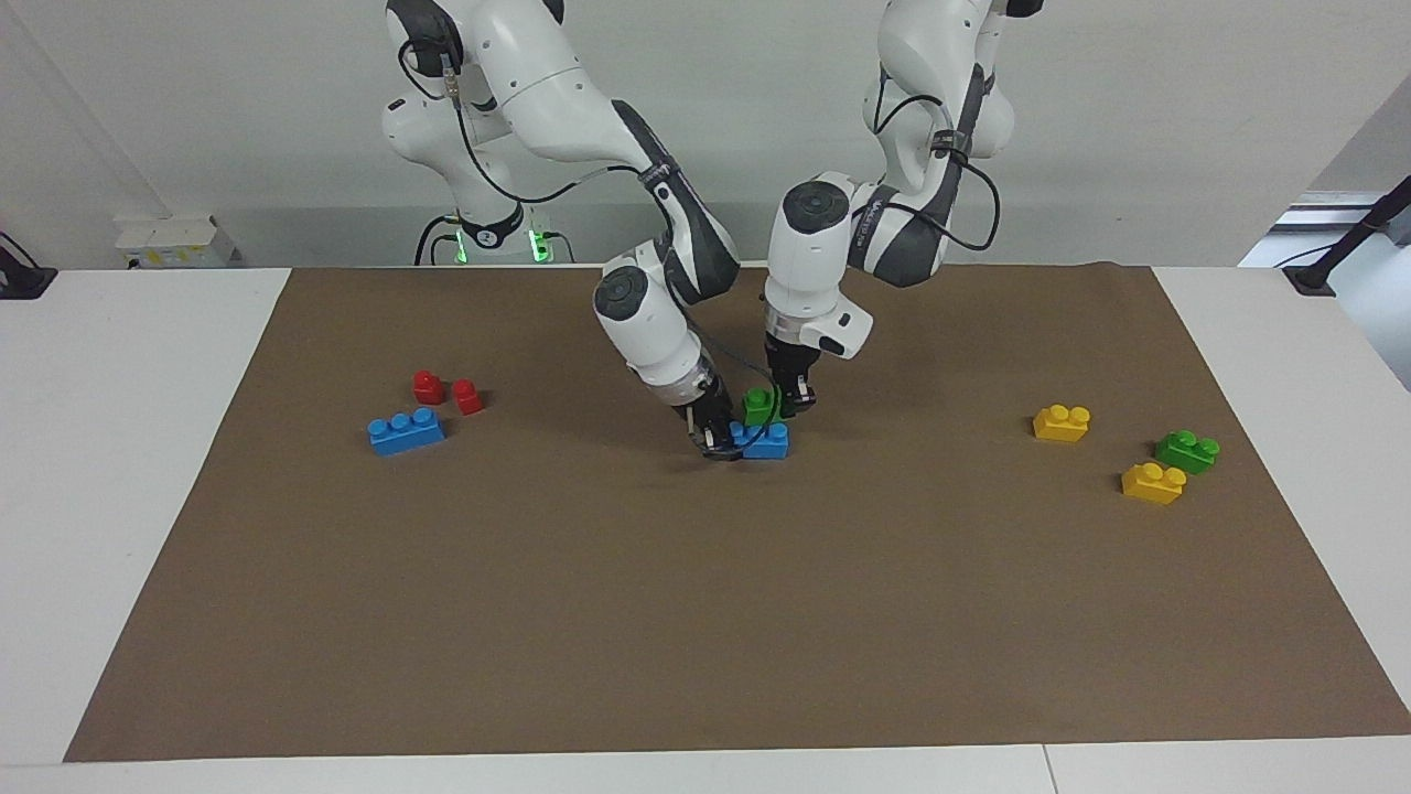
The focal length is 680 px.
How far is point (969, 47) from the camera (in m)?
0.74
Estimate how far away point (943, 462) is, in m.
1.01
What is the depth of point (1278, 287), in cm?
125.5
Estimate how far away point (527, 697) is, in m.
0.81
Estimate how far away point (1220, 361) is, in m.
1.14
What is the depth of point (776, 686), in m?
0.82
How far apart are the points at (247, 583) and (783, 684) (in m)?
0.70
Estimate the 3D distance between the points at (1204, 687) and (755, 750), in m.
0.56
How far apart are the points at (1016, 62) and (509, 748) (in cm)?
176.6
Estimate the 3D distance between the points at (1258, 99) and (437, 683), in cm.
226.3
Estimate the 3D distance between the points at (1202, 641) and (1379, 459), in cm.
49.2
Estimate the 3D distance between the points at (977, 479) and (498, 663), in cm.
70.2
